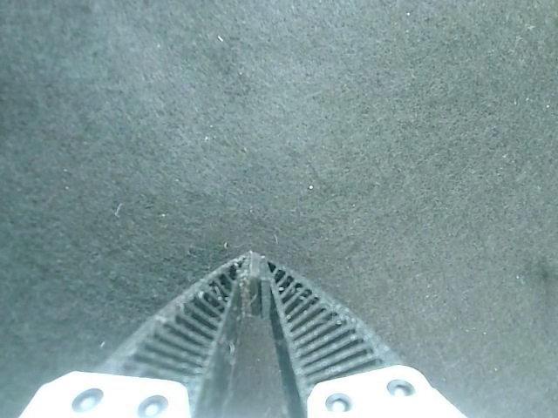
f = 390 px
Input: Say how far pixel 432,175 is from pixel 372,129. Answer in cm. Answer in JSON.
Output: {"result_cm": 3.1}
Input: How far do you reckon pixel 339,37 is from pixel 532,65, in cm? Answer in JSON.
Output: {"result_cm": 8.8}
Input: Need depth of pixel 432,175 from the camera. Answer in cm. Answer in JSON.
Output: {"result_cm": 16.2}
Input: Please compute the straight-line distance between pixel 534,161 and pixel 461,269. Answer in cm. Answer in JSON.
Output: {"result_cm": 5.9}
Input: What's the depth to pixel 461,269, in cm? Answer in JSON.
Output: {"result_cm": 15.9}
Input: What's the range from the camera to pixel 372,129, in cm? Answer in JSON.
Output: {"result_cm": 16.1}
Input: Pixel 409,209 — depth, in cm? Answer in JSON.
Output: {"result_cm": 15.9}
